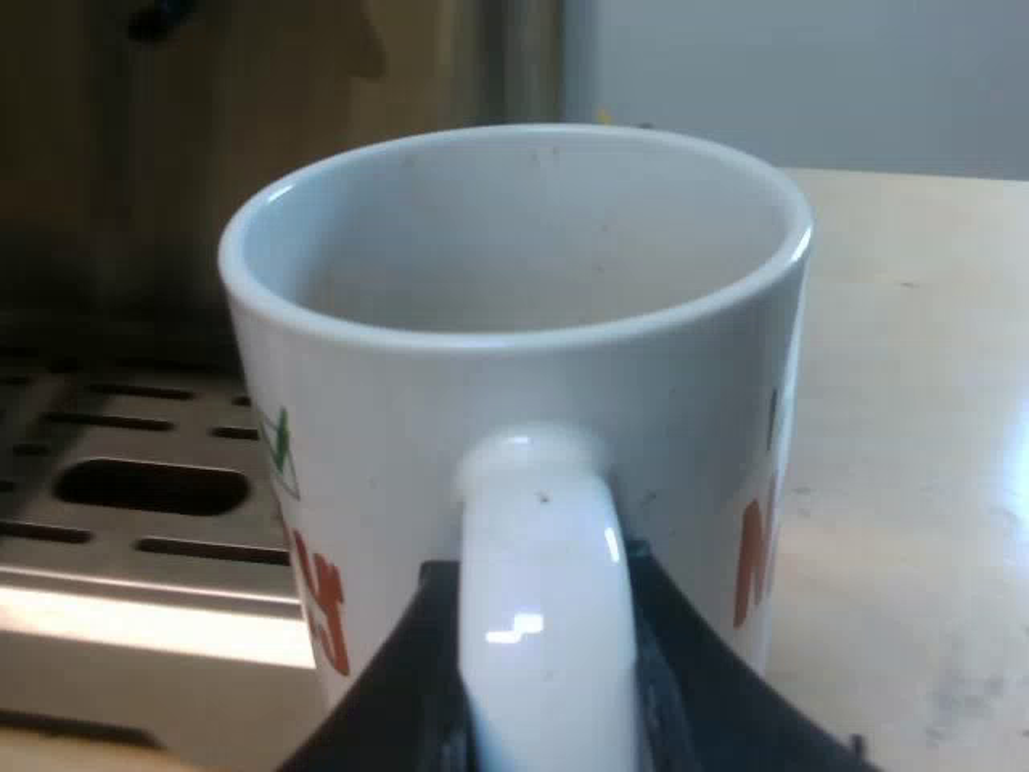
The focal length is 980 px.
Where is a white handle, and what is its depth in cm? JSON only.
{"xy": [549, 634], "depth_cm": 8.9}
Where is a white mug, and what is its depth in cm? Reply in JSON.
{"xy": [491, 304], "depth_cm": 18.1}
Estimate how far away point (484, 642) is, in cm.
8.9
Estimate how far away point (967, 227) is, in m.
0.56
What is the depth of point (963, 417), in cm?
41.8
